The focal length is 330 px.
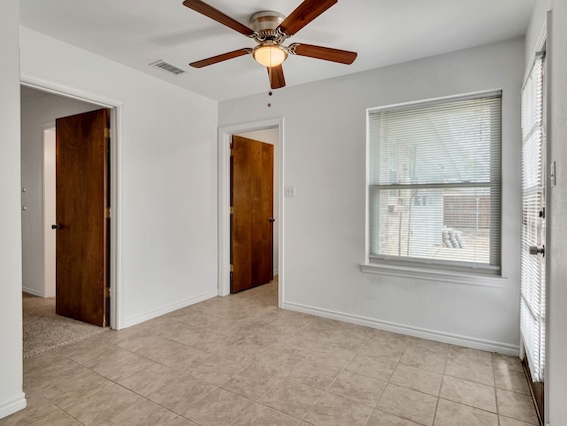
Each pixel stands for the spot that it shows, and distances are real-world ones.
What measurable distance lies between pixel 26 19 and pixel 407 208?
3.40 m

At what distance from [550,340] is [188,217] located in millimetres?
3465

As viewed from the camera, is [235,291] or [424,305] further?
[235,291]

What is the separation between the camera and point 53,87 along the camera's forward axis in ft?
8.89

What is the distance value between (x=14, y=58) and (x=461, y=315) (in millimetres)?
3681

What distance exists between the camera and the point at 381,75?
3108 mm

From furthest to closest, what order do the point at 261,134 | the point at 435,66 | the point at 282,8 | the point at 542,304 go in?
the point at 261,134, the point at 435,66, the point at 282,8, the point at 542,304

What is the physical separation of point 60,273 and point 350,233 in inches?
125

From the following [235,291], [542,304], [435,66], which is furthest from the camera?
[235,291]

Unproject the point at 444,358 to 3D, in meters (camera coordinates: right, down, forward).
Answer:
(1.29, 1.16, 2.54)

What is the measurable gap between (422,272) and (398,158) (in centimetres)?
109

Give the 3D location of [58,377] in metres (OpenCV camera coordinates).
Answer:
(-1.58, 1.16, 2.35)

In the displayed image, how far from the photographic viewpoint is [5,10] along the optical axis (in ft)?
6.37

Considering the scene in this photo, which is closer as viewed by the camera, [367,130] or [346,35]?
[346,35]

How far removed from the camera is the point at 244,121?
160 inches

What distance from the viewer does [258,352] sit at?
106 inches

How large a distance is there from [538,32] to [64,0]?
302cm

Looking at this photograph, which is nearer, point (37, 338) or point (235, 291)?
point (37, 338)

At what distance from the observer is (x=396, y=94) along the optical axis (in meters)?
3.03

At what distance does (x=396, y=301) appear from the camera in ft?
10.0

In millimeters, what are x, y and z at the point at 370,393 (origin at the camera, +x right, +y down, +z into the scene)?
(566, 1172, 2098)

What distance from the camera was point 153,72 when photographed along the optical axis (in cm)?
336

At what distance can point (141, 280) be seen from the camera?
3431mm
